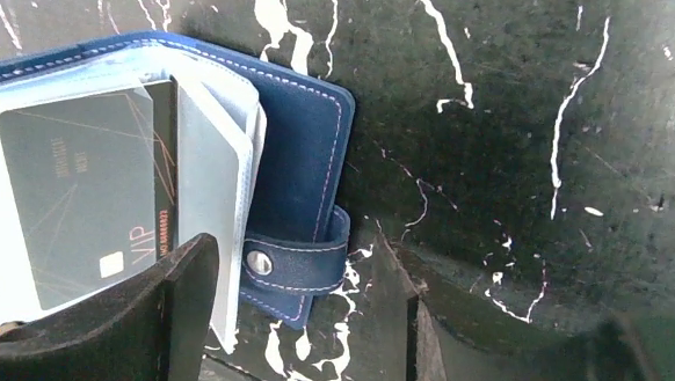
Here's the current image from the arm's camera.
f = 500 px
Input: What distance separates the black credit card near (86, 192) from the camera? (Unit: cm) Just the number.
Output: 15.9
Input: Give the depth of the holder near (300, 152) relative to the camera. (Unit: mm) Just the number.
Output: 166
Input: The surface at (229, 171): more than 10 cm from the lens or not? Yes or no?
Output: yes
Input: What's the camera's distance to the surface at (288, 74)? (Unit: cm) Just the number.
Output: 15.7
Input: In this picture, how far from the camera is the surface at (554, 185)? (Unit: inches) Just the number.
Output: 5.5
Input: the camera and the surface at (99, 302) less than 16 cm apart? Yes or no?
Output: yes
